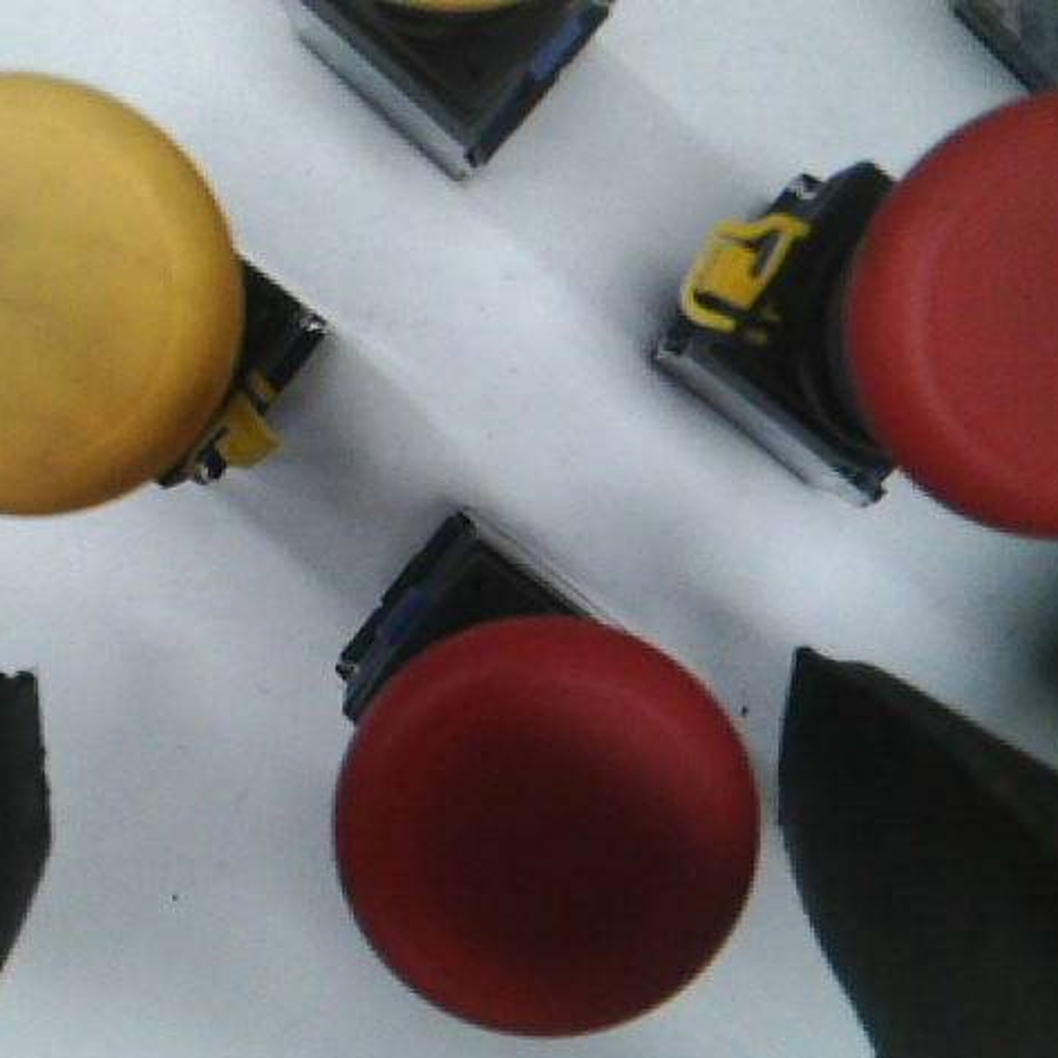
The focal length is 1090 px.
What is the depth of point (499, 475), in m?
0.169
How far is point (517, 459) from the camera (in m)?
0.169
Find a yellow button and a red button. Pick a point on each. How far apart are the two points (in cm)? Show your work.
Yellow button: at (23, 303), depth ≈ 9.3 cm
Red button: at (546, 806), depth ≈ 9.7 cm
Offset across the image ≈ 6.3 cm
Depth offset = 9.7 − 9.3 = 0.4 cm
Straight-line distance = √(offset across the image² + depth offset²) = √(6.3² + 0.4²) = 6.3 cm
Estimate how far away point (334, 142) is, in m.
0.165
